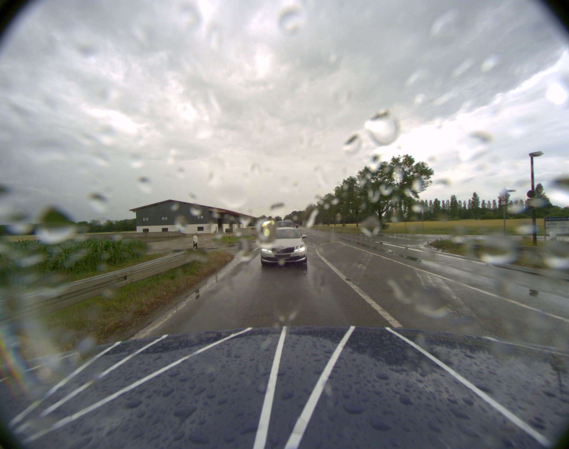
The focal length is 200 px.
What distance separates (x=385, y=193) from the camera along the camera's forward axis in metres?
30.3

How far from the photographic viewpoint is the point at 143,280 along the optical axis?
4.53m

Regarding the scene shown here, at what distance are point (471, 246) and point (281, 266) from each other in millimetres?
9809

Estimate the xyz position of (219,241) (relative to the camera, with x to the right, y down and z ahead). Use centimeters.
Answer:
(-916, 208, 2755)

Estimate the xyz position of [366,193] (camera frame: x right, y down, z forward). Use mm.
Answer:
(16185, -6693, 39958)

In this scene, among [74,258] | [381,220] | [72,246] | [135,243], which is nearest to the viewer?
[74,258]

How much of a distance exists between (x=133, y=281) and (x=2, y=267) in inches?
295

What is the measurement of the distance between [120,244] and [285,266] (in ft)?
38.3

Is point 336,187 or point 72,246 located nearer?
point 72,246

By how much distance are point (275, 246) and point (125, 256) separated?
1098 cm

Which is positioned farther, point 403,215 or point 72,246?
point 403,215

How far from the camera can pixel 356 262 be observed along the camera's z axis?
318 inches

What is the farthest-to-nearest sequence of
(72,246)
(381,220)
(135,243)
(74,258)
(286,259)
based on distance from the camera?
(381,220)
(135,243)
(72,246)
(74,258)
(286,259)

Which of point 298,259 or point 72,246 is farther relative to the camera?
point 72,246

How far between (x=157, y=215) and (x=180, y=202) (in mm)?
8012

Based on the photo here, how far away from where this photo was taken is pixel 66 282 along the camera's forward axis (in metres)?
8.82

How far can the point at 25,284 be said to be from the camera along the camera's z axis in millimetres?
7823

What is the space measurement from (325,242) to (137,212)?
2546 inches

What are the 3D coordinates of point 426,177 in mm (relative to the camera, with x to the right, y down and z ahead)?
(23181, -8044, 32824)

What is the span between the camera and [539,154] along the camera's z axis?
32.6 feet

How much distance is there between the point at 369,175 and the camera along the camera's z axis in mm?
34545

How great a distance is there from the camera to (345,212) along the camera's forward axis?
4885cm

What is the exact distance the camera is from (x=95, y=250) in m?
11.3
